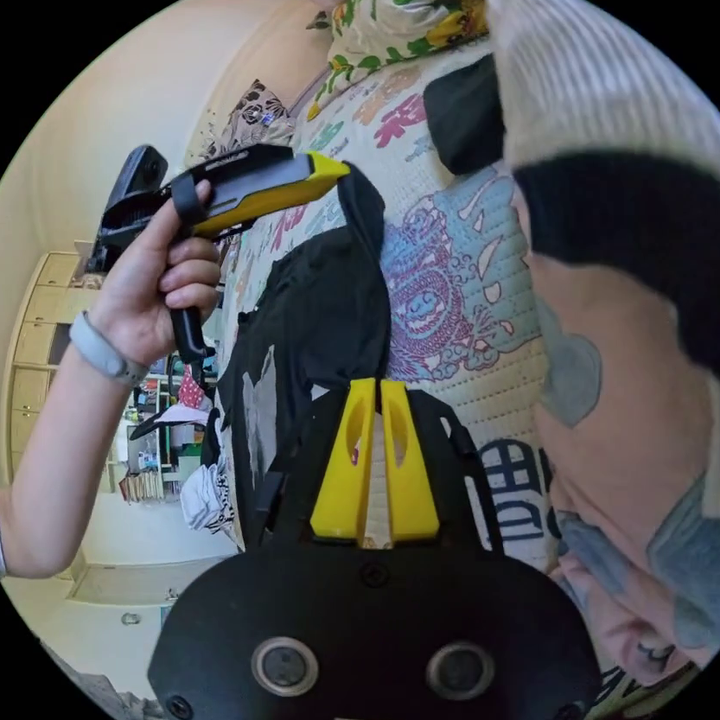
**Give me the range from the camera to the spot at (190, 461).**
About 189.8 centimeters.

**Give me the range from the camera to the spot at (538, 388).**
About 11.0 centimeters.

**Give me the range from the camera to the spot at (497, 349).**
About 13.0 centimeters.

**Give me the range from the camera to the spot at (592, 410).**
About 5.9 centimeters.

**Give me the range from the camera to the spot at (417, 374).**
About 17.0 centimeters.

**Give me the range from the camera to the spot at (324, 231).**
About 31.5 centimeters.

